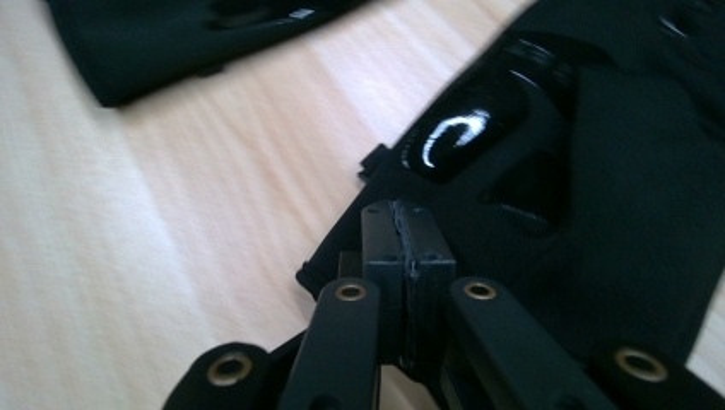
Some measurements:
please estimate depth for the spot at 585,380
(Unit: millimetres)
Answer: 48 millimetres
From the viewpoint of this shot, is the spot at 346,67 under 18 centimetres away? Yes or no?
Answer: Yes
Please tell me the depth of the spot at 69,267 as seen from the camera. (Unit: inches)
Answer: 4.6 inches
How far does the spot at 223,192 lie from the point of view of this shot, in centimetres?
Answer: 12.4 centimetres
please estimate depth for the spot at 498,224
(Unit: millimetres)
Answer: 100 millimetres
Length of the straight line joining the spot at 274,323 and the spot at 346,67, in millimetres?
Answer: 95 millimetres
